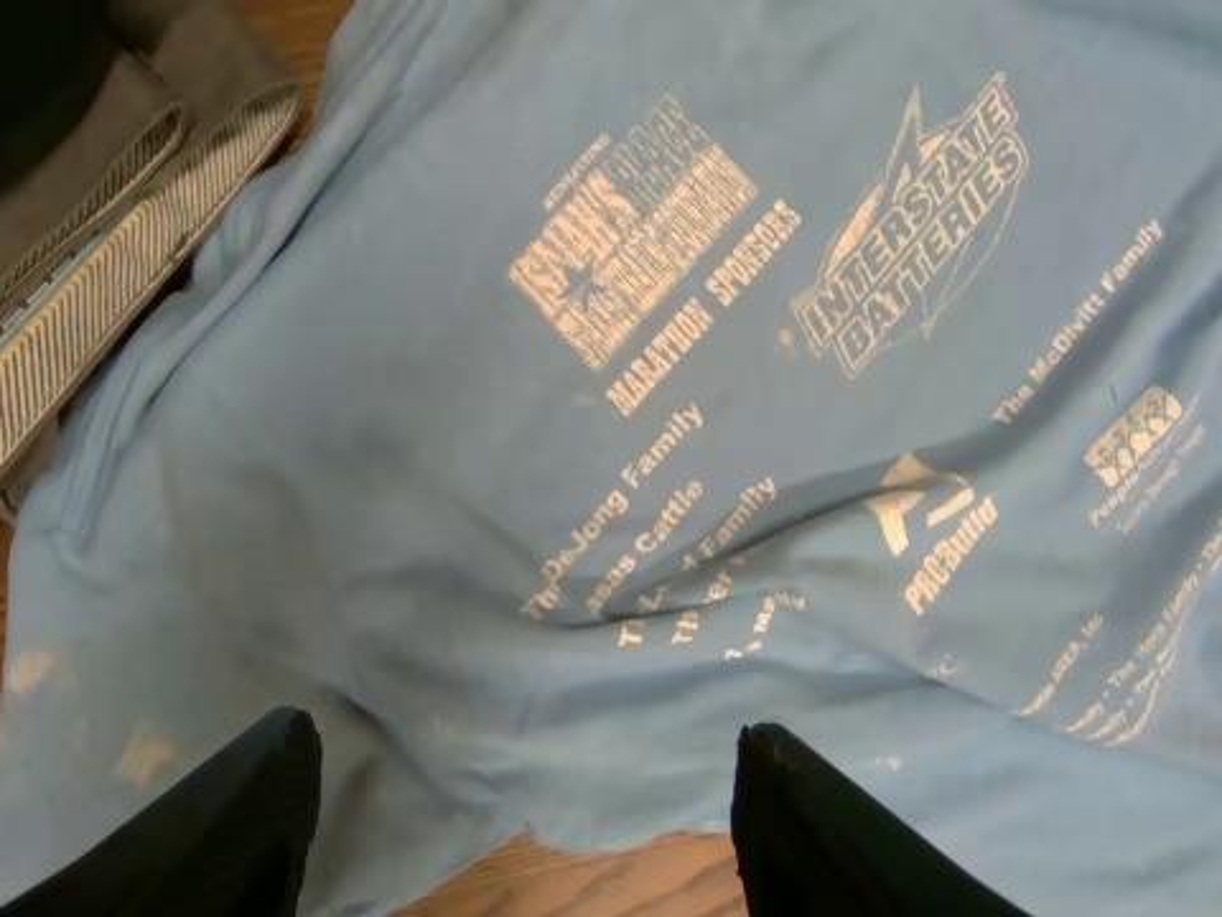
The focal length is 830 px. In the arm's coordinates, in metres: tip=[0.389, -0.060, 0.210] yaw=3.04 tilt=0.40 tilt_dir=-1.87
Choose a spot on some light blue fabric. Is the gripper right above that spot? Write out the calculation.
Light blue fabric: at (505, 495)
Going straight down, the gripper lands at: (481, 511)
Error right in the image ≈ 0.009 m
Error up in the image ≈ 0.006 m
Image right, in the arm's axes = (cos(yaw), sin(yaw)) = (cos(3.04), sin(3.04)) = (-0.995, 0.101)
Image up, in the arm's axes = (-sin(yaw), cos(yaw)) = (-0.101, -0.995)
Move = error right × image right + error up × image up = 0.009 × (-0.995, 0.101) + 0.006 × (-0.101, -0.995) = (-0.010, -0.005) m
Target = tip + move = (0.389, -0.060) + (-0.010, -0.005) = (0.379, -0.065) m
Length of the move = √((-0.010)² + (-0.005)²) = 0.011 m
Lined up (within 0.02 m)? 0.011 < 0.02, so yes
